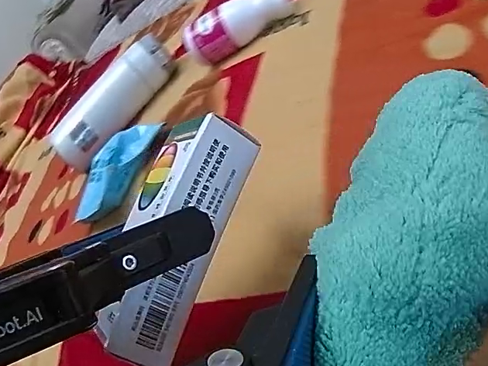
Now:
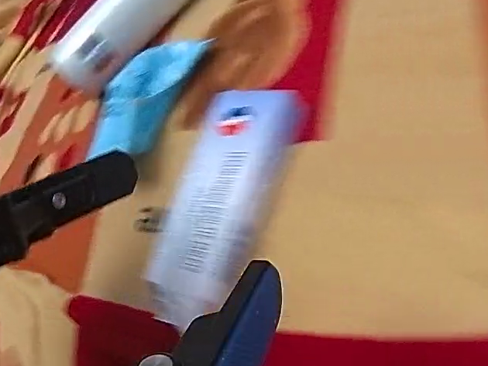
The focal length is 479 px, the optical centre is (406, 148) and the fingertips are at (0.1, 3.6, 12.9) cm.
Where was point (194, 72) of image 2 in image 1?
[151, 146]
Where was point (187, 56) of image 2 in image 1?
[147, 135]
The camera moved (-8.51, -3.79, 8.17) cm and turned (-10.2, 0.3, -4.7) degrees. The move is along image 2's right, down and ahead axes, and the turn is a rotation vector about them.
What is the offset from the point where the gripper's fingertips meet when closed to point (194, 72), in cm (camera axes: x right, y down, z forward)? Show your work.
In image 1: (151, 146)
Lens distortion: too large to triangulate
Estimated depth: about 31.4 cm
Right of the camera: about -15.1 cm
Down from the camera: about -5.4 cm
From the fingertips = (right, down, depth) - fingertips = (-15.1, -5.4, 31.4) - (0.1, 3.6, 12.9) = (-15.2, -9.0, 18.5) cm
Between the fingers? no
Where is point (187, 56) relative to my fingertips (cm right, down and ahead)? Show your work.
In image 1: (147, 135)
Lens distortion: too large to triangulate
Estimated depth: about 29.8 cm
Right of the camera: about -15.0 cm
Down from the camera: about -6.2 cm
From the fingertips = (right, down, depth) - fingertips = (-15.0, -6.2, 29.8) - (0.1, 3.6, 12.9) = (-15.1, -9.8, 16.9) cm
Between the fingers? no
